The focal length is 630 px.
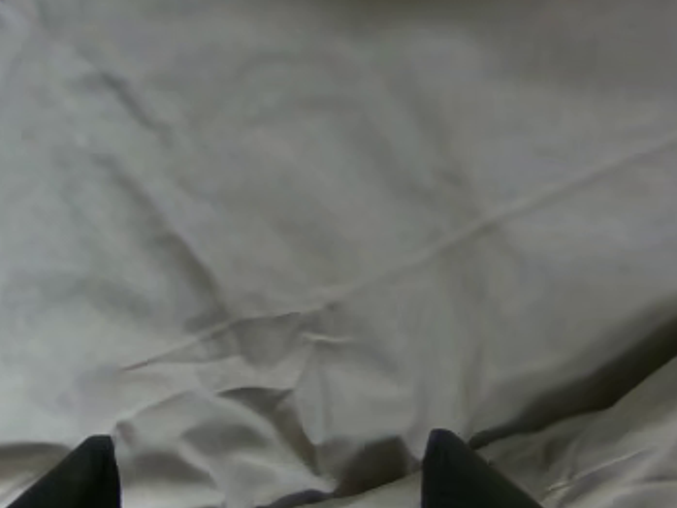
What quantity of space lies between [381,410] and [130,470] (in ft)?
0.324

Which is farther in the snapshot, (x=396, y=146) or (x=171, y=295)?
(x=171, y=295)

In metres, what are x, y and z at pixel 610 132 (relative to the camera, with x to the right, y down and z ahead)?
(0.068, -0.031, 0.169)

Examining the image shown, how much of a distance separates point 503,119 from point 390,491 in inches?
4.50

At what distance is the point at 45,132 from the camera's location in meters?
0.200

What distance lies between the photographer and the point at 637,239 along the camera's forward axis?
0.571 feet

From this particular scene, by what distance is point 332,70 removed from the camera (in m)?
0.178

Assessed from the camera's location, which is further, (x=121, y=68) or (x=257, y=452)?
(x=257, y=452)

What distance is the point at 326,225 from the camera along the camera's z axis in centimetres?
18.9

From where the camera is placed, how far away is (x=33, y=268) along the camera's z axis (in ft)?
0.701

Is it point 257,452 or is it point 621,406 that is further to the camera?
point 257,452

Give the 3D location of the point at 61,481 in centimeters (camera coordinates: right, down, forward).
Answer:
(-3.4, 2.8, 7.3)

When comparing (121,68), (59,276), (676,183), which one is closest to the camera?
(676,183)

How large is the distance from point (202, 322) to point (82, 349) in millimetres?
50

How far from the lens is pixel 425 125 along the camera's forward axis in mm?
177

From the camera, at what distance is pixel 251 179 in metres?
0.190

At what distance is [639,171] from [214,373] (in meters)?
0.139

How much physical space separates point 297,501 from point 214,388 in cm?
4.7

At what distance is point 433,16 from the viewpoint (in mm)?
170

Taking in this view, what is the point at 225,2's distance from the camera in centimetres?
17.8

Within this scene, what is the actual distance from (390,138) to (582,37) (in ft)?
0.175

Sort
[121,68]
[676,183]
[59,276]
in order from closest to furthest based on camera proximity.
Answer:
[676,183] < [121,68] < [59,276]

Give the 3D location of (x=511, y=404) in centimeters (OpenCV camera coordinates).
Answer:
(5.0, 4.4, 19.1)
